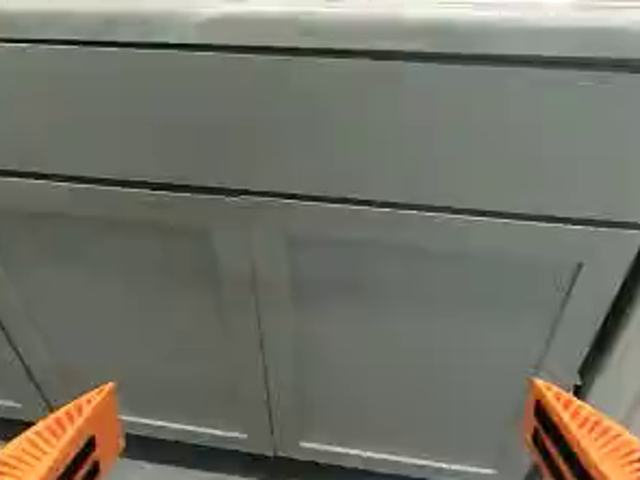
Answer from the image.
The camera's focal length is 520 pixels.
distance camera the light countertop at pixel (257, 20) 50.2 cm
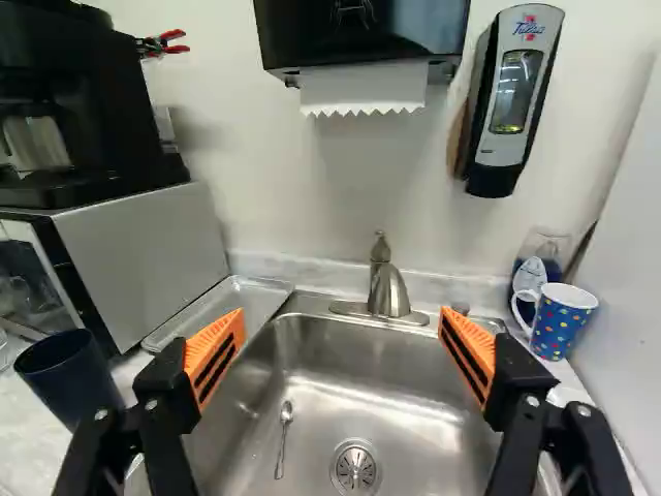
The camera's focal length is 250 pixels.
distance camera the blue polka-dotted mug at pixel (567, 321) 45.3 cm
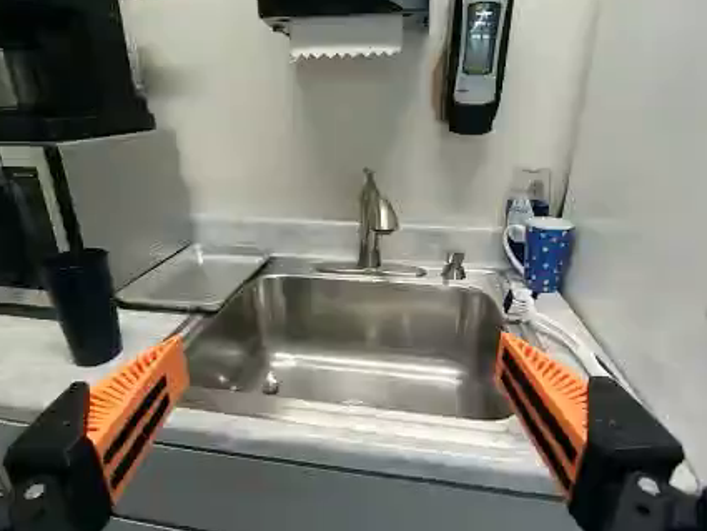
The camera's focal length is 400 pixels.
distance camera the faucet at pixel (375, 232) 86.3 cm
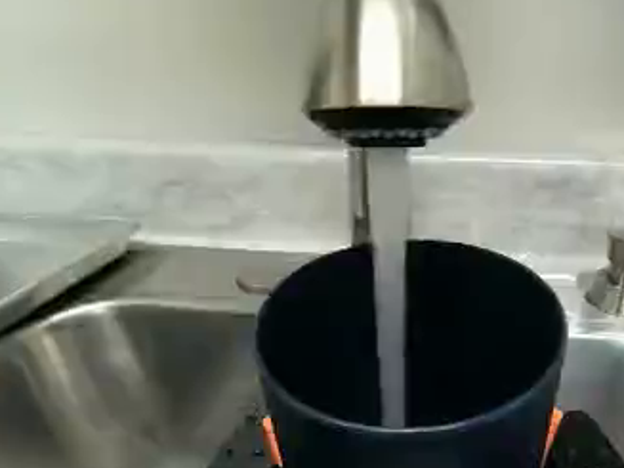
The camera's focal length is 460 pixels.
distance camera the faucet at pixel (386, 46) 13.3 cm
